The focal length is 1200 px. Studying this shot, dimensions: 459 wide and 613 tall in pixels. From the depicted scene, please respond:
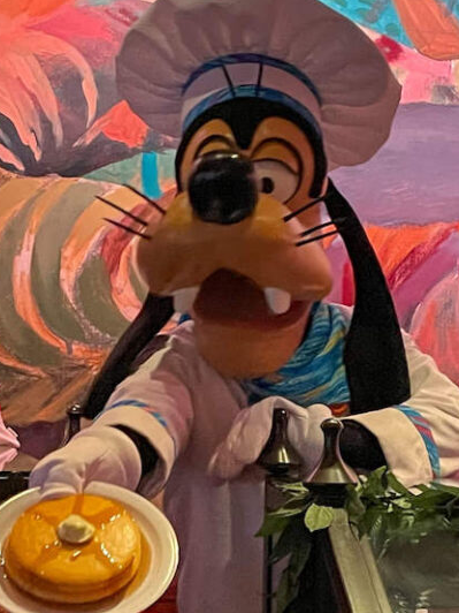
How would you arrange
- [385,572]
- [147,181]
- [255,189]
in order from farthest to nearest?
[147,181]
[255,189]
[385,572]

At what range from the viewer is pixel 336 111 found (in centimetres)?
157

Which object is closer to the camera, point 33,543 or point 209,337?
point 33,543

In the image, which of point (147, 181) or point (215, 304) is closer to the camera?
point (215, 304)

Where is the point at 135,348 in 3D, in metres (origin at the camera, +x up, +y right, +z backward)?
(-0.06, -0.13, -1.61)

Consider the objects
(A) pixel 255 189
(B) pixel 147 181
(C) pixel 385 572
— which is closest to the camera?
(C) pixel 385 572

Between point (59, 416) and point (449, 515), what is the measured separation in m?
1.62

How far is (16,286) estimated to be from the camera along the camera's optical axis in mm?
2703

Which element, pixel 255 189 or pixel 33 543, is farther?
pixel 255 189

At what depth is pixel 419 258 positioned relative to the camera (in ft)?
9.16

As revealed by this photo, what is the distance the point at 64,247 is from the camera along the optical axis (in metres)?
2.71

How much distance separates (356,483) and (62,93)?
1785 mm

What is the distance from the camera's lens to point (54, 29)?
9.12 ft

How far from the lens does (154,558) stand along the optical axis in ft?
3.89

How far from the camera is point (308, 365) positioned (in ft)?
4.85

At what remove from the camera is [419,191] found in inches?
111

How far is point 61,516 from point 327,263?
46 cm

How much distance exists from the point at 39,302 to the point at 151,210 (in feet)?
4.06

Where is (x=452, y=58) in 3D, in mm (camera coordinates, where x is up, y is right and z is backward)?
(584, 527, -2866)

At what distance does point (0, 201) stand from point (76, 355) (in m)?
0.39

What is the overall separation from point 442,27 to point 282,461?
71.0 inches

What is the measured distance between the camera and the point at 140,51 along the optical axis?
5.09 feet

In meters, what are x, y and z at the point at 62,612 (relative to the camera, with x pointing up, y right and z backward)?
(-0.29, -0.16, -1.12)
